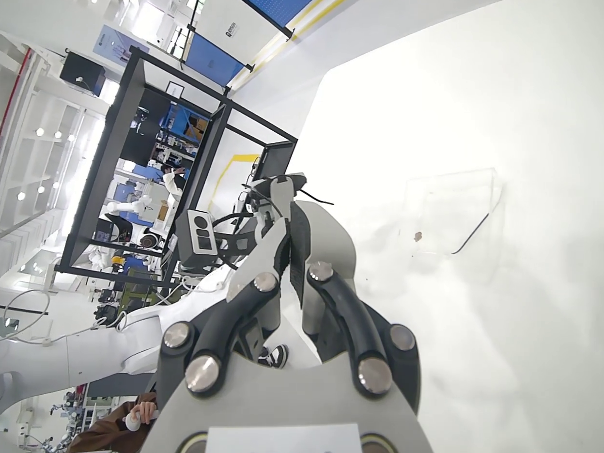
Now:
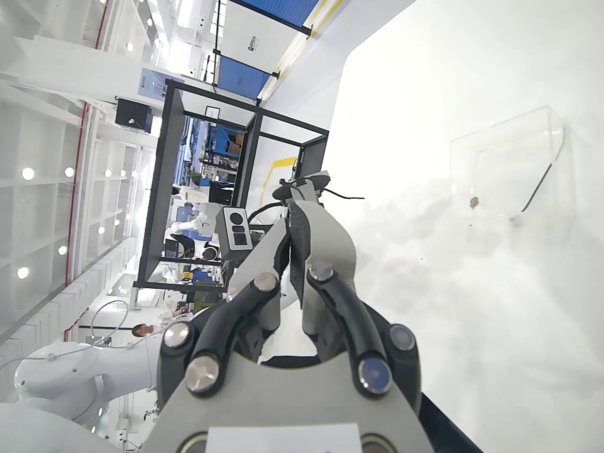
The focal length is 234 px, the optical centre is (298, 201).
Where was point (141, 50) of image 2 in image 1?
[106, 5]
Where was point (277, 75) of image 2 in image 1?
[251, 68]
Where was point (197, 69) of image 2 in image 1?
[166, 40]
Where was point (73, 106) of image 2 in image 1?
[14, 50]
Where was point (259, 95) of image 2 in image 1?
[229, 83]
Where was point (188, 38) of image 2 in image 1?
[161, 4]
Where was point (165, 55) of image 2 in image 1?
[132, 17]
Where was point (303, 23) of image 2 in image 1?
[286, 24]
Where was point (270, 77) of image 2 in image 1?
[243, 68]
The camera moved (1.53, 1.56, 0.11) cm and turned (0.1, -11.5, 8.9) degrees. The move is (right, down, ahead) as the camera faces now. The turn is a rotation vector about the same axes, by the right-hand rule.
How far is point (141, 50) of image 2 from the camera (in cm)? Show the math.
Match in image 1: (106, 5)
Lens distortion: too large to triangulate
Depth by eye ≈ 419.6 cm
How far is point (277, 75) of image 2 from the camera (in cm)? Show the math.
Match in image 1: (251, 68)
Lens distortion: small
Corrected for the turn = (251, 68) rotated by (-0.1, 11.5, -8.9) degrees = (279, 77)
Disparity in x = 279 − 277 = 2 px, too small to triangulate
Depth by eye ≈ 370.2 cm
